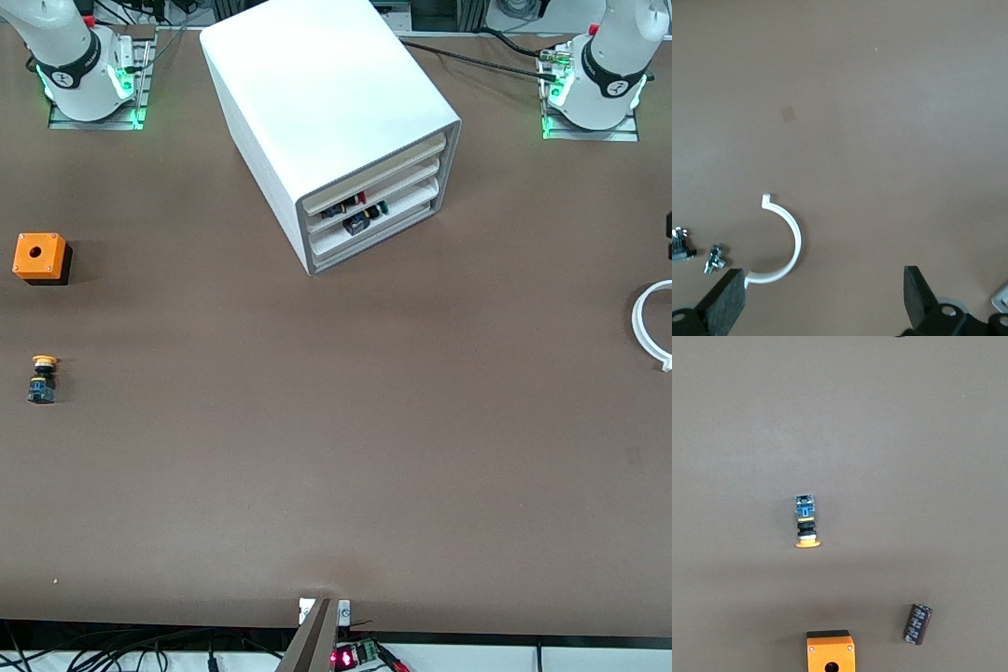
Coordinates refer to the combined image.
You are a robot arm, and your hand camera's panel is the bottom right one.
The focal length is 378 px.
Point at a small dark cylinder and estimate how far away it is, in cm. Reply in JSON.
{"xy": [916, 622], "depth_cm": 60.3}
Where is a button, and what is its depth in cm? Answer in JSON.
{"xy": [806, 521], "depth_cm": 57.2}
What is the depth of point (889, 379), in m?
0.577
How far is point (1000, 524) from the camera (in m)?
0.604
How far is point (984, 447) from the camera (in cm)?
58.8
